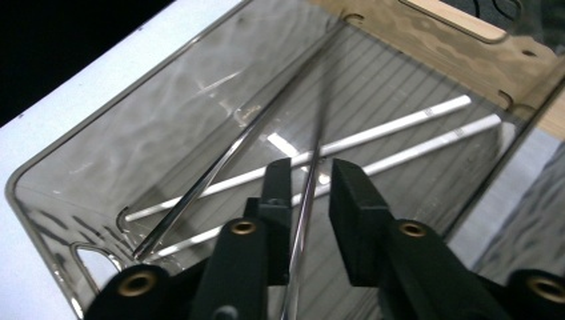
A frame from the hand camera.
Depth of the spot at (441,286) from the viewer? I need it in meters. 0.051 m
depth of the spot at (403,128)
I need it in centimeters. 20.3 cm
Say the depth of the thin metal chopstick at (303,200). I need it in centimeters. 18.8 cm
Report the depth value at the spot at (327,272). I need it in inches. 6.7 in
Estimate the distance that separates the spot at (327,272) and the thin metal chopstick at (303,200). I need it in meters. 0.046 m
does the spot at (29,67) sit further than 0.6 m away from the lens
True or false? false
